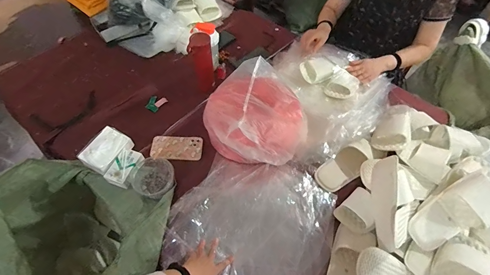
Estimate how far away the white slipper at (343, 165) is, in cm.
85.8
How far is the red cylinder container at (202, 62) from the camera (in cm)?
97.2
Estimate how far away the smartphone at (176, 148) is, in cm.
90.5
